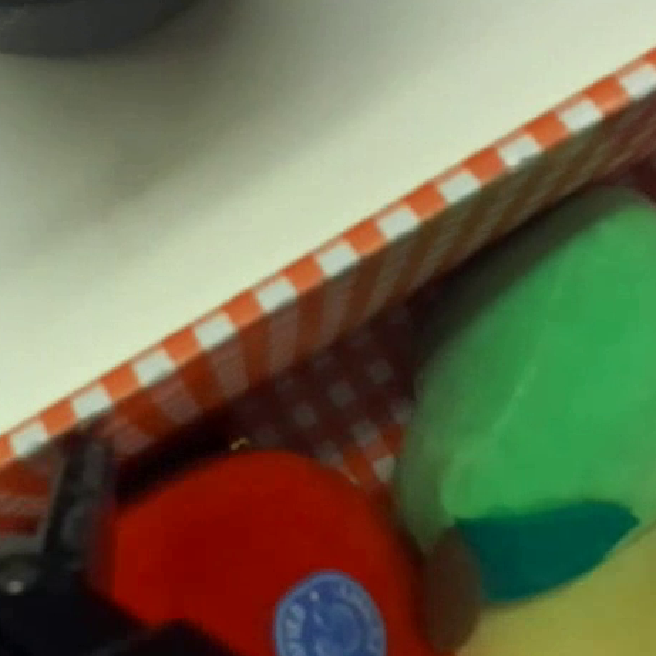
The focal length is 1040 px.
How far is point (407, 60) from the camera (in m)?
0.254
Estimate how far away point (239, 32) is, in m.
0.251
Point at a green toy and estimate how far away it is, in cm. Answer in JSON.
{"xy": [585, 359], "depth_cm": 19.3}
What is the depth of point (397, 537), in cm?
20.6
